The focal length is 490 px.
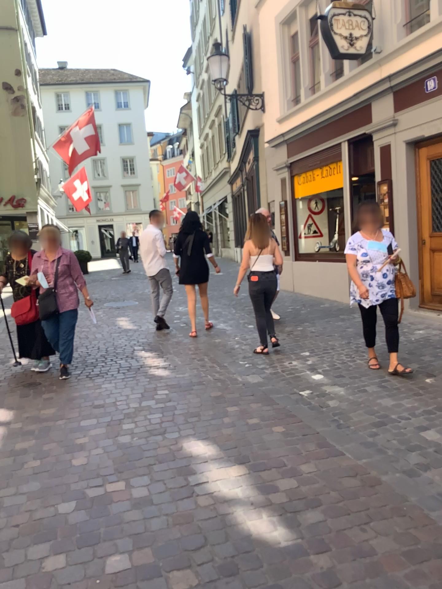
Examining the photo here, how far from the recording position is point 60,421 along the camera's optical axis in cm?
367

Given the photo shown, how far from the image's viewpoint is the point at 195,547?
2.11 metres

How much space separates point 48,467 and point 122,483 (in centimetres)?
56

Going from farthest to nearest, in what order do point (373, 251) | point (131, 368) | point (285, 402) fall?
point (131, 368)
point (373, 251)
point (285, 402)

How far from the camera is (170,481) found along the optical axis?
8.83 feet

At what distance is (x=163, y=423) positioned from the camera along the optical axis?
11.6ft

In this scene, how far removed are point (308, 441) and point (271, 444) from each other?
239 millimetres

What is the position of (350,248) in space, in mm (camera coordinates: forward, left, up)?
(4414, -1159, 401)

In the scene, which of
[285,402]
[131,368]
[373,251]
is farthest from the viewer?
[131,368]

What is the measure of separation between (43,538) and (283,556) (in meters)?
1.10

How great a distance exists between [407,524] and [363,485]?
14.8 inches

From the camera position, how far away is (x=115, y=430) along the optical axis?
3.44 m

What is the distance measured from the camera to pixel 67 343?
4.88m

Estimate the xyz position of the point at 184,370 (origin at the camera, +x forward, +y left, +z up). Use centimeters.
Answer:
(486, 38, -77)

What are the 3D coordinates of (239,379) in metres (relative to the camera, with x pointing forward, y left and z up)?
(4.53, -0.16, -0.81)

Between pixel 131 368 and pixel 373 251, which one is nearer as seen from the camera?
pixel 373 251

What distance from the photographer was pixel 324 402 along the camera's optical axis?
3.83 metres

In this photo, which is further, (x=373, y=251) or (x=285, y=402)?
(x=373, y=251)

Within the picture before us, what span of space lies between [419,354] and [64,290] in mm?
3503

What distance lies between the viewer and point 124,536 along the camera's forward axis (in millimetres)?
2217

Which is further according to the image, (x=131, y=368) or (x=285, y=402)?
(x=131, y=368)

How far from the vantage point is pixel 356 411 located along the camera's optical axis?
359cm

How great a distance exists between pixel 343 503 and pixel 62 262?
3.61 meters
